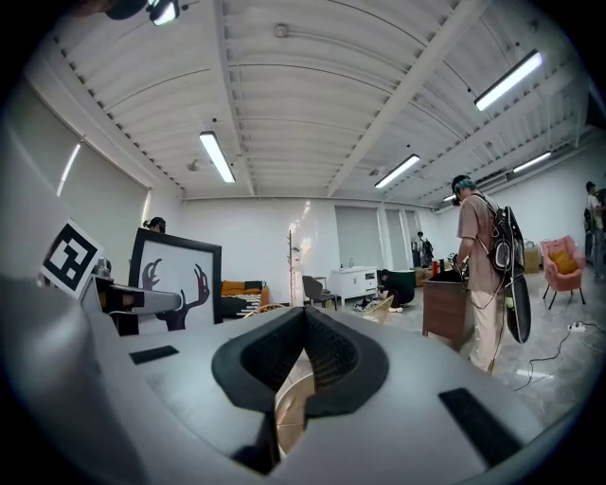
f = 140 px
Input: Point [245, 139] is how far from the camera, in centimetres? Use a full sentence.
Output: The estimated depth of point [245, 139] from the camera is 191.9 centimetres.
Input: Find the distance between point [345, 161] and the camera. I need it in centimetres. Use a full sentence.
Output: Point [345, 161] lies at roughly 260.8 centimetres from the camera.
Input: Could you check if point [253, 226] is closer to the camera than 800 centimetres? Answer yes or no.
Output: yes
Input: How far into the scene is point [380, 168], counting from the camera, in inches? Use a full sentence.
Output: Measured from the camera, point [380, 168] is 93.6 inches away.
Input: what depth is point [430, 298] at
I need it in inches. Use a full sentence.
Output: Point [430, 298] sits 43.6 inches from the camera.
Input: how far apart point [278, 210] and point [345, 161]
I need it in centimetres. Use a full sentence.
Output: Measured point to point, point [278, 210] and point [345, 161] are 197.8 centimetres apart.
